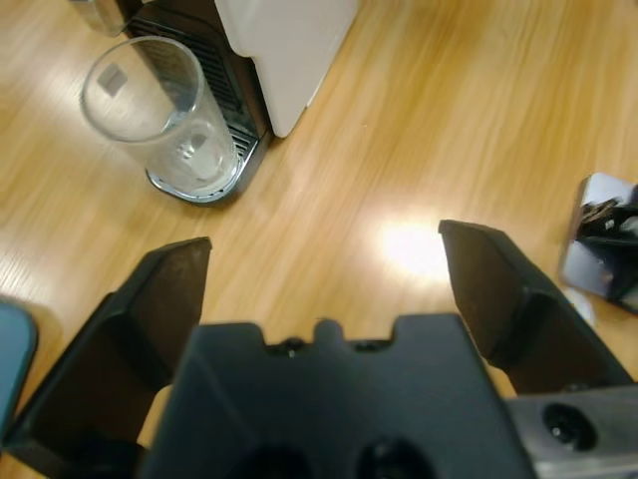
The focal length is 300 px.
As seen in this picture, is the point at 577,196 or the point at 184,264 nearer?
the point at 184,264

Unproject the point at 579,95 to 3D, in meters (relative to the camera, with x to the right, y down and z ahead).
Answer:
(0.259, -0.167, 0.295)

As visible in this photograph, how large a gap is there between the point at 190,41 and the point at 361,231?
0.588 ft

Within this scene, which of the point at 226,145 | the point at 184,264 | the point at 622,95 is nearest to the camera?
the point at 184,264

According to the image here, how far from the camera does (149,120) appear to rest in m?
0.227

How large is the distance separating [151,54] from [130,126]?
5.3 centimetres

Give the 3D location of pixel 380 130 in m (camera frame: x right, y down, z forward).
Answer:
(0.053, -0.125, 0.287)

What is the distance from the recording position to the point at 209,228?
26.8cm

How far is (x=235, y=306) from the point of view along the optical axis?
10.03 inches

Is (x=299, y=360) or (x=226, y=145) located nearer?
(x=299, y=360)

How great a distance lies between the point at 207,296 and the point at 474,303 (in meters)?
0.220

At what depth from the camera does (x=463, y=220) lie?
0.883ft

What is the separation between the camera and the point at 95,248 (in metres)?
0.264

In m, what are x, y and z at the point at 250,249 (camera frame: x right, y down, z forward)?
(-0.067, -0.008, 0.264)

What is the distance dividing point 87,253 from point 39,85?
201mm

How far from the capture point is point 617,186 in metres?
0.265

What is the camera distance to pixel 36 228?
0.268 meters

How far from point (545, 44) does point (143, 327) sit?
440 millimetres

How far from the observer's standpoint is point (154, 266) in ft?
0.283

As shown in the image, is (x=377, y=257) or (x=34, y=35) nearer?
(x=377, y=257)

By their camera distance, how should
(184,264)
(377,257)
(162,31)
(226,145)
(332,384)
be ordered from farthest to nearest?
(377,257) → (226,145) → (162,31) → (184,264) → (332,384)

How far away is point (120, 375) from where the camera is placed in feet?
0.240

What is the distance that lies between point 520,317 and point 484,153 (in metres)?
0.257
